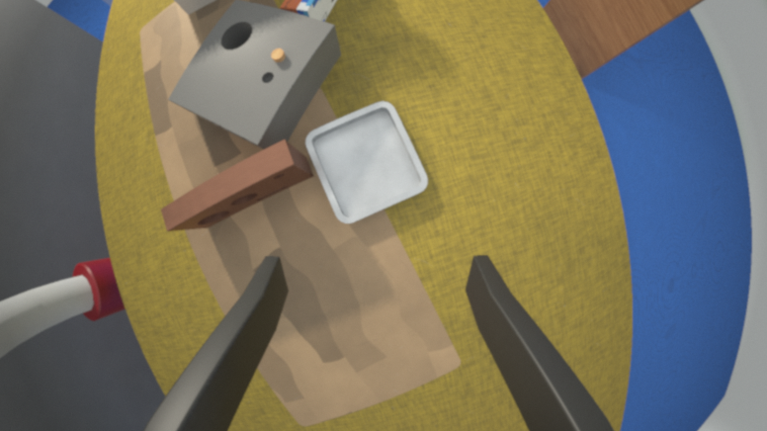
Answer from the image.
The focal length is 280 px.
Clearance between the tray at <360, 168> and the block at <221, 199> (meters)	0.006
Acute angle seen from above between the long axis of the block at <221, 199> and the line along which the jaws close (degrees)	23
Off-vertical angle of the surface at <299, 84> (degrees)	1
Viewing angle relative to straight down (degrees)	1
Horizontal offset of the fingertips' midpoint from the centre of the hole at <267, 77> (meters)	0.173
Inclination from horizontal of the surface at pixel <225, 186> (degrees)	0
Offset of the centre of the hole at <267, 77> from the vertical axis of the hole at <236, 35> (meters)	0.069
